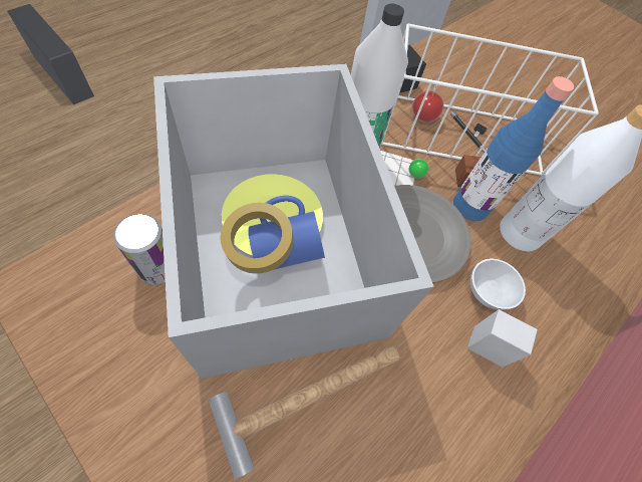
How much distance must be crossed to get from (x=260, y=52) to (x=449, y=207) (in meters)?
1.892

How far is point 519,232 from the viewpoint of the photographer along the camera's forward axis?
2.455 feet

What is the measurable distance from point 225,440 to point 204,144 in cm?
48.3

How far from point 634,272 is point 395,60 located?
2.042ft

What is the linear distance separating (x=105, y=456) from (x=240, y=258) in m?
0.322

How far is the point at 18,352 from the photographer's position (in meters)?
0.595

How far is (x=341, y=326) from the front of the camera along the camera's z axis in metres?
0.531

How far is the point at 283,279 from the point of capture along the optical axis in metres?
0.691

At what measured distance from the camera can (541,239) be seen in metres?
0.738

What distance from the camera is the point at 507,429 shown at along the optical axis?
61.3 centimetres

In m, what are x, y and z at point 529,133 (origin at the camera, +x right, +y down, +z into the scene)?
(0.321, -0.166, 0.616)

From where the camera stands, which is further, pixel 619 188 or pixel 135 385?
pixel 619 188

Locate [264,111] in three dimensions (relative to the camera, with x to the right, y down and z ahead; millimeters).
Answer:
(-97, -221, 684)

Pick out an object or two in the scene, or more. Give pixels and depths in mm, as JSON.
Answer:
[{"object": "bottle", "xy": [380, 69], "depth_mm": 627}, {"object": "hammer", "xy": [285, 407], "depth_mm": 573}]

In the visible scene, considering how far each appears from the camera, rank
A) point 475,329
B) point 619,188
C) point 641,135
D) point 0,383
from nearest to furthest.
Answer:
point 641,135 → point 475,329 → point 619,188 → point 0,383

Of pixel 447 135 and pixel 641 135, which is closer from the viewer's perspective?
pixel 641 135

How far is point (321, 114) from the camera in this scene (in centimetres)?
72.1

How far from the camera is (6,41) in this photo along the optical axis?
2.109m
